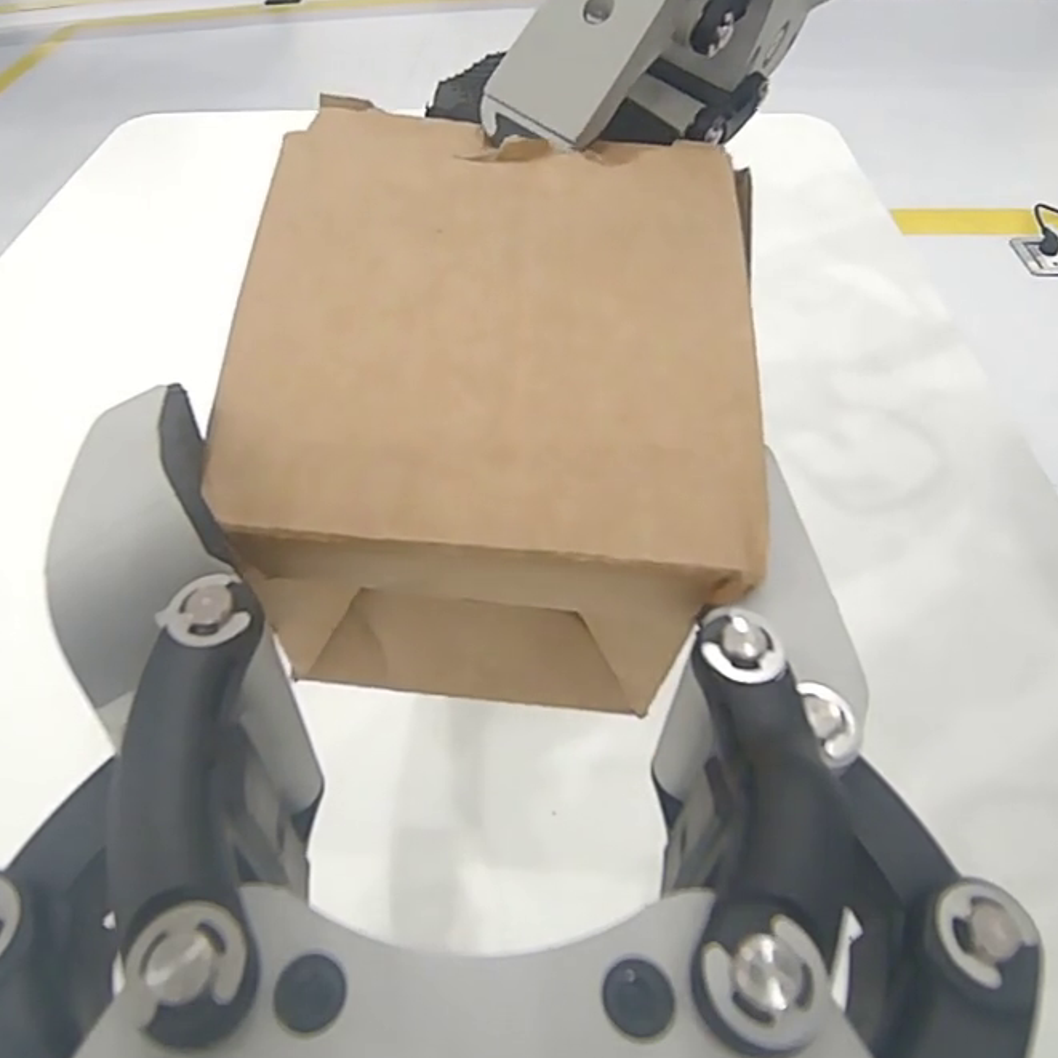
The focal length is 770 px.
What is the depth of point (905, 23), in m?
2.269
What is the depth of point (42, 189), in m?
1.903
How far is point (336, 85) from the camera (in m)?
2.206
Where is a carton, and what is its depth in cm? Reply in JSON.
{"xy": [495, 351], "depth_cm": 11.5}
